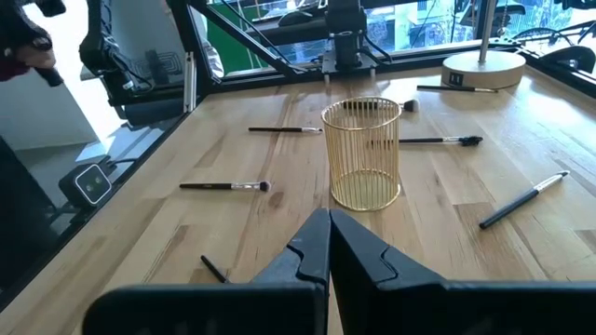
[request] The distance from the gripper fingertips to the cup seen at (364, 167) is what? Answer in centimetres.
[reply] 21.1
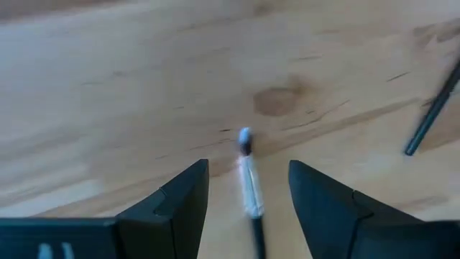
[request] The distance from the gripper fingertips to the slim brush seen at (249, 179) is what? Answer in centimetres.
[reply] 3.1
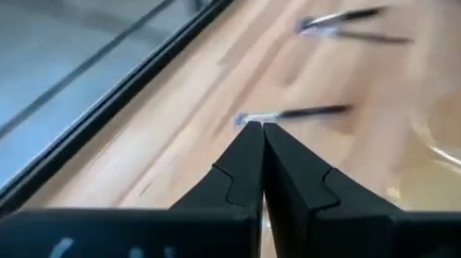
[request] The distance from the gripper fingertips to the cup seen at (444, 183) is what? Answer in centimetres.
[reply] 28.9
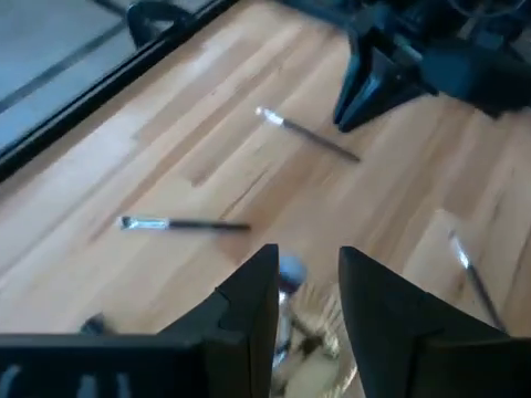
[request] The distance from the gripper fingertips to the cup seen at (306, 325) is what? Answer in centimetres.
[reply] 22.6
